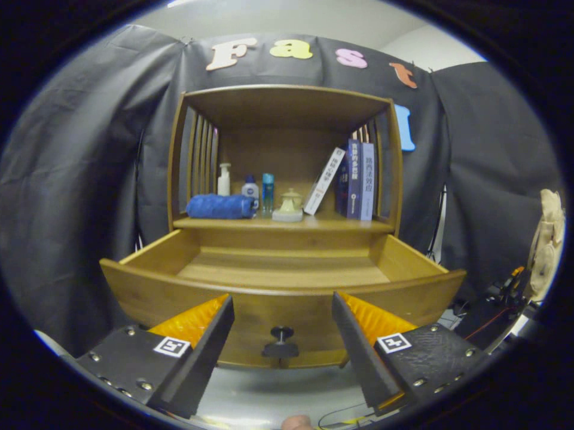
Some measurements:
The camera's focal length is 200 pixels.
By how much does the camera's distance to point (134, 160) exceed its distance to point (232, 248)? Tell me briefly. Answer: By about 10.7 centimeters.
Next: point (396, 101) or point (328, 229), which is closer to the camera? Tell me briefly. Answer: That would be point (328, 229).
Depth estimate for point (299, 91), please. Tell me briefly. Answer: Roughly 38.9 centimeters from the viewpoint.
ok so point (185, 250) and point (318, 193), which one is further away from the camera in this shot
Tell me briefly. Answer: Point (318, 193) is the farther one.
